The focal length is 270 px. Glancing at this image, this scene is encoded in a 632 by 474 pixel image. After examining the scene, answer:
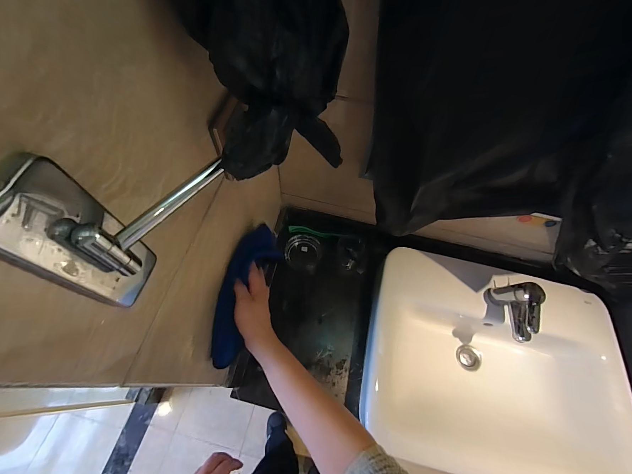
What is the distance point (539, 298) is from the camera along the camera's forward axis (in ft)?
1.733

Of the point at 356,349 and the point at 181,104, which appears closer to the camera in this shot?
the point at 181,104

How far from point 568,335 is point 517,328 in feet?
0.733

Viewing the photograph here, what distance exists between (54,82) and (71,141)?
3.0 centimetres

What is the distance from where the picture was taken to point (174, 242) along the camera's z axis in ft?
0.915

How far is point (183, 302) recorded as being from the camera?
322 millimetres

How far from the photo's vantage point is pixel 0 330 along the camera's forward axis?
14.1cm

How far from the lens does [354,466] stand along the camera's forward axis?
0.324m

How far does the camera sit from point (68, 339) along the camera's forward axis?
0.594 feet

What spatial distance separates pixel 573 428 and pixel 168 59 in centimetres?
91.1

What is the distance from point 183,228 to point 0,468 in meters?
1.770

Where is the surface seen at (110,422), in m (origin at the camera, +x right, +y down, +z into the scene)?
(-0.865, 0.781, 1.152)

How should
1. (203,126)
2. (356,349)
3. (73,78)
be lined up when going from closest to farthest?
(73,78) < (203,126) < (356,349)

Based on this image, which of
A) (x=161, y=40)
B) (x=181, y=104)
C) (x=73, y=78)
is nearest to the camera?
(x=73, y=78)

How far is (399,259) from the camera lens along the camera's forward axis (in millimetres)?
656

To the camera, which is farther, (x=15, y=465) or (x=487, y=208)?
(x=15, y=465)

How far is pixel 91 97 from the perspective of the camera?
0.163 meters

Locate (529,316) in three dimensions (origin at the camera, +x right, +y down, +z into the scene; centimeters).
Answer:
(41.3, 15.4, 52.8)

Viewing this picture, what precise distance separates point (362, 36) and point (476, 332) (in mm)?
713

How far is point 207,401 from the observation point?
1.201m

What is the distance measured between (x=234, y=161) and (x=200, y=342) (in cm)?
30.7

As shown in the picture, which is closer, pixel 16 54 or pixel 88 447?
pixel 16 54

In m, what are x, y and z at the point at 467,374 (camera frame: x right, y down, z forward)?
(0.384, 0.348, 0.691)
